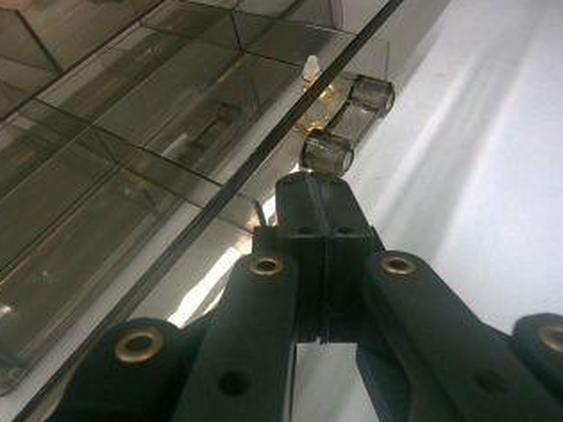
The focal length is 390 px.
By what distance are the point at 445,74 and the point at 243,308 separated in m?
0.170

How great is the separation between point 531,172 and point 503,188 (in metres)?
0.013

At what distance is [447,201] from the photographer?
0.467 ft

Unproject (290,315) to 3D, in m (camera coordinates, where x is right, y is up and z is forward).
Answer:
(0.001, -0.017, 0.061)

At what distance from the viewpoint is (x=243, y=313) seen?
6.2 centimetres

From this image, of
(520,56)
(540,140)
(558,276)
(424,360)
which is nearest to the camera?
(424,360)

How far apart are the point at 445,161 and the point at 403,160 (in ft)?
0.054

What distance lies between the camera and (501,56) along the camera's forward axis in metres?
0.186

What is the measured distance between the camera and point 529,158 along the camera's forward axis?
0.481ft

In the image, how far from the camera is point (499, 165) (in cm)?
14.8

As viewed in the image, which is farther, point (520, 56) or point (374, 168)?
point (520, 56)

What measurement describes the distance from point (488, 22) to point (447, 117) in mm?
79

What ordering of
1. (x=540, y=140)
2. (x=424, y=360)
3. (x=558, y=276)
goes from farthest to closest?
(x=540, y=140) → (x=558, y=276) → (x=424, y=360)

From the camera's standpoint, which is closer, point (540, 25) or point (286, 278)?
point (286, 278)

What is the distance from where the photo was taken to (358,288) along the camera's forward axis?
7.9 cm

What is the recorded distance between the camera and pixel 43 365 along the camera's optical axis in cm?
13.4

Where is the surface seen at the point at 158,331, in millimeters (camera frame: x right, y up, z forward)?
(-20, -19, 62)

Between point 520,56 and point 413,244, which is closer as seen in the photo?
point 413,244

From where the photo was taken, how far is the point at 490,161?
149mm

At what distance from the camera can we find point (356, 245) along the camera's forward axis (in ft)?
0.258

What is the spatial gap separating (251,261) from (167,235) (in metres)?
0.092

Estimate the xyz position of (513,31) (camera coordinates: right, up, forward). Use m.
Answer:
(0.118, 0.091, 0.196)

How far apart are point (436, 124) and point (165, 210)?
0.122 m
